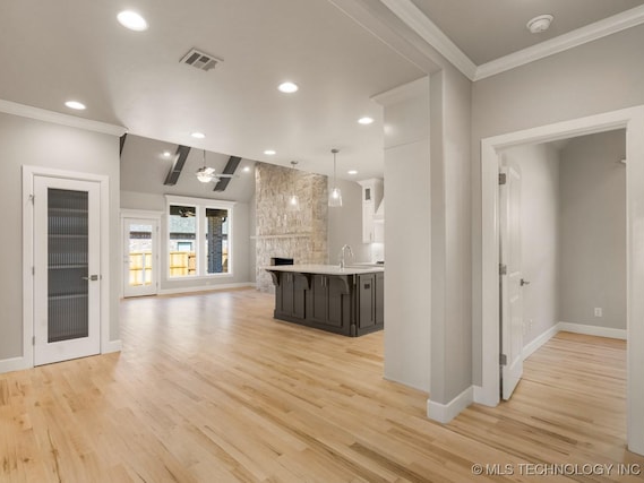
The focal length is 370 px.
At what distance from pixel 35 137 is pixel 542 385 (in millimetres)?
5795

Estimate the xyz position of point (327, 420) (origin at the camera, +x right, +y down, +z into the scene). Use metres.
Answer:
(0.04, 1.37, 2.87)

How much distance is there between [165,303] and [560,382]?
7.47 m

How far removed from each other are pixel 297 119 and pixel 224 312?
429 cm

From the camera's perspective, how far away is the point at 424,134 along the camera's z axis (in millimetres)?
3406

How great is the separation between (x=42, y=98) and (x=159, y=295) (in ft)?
22.2

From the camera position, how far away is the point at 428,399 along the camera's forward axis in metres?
3.02

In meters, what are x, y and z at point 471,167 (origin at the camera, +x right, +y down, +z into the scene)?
(1.26, -0.62, 3.20)

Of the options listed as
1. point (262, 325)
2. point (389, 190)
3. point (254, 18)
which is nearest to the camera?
point (254, 18)

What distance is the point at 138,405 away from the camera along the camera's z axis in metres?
3.08

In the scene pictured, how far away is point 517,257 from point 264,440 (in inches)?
108

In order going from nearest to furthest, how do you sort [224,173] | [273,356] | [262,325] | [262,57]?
[262,57]
[273,356]
[262,325]
[224,173]

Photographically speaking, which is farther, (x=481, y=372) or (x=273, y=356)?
(x=273, y=356)

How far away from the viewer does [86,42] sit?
275 centimetres

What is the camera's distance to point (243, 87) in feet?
11.5

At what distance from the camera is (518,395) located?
131 inches

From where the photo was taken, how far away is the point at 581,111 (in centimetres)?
270

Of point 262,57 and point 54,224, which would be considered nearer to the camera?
point 262,57

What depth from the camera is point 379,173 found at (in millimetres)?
7878

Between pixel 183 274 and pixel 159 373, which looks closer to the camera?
pixel 159 373

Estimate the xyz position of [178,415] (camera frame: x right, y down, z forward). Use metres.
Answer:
(-1.13, 1.36, 2.91)

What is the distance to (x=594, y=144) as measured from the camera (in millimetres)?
5297

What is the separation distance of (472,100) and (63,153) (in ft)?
14.3
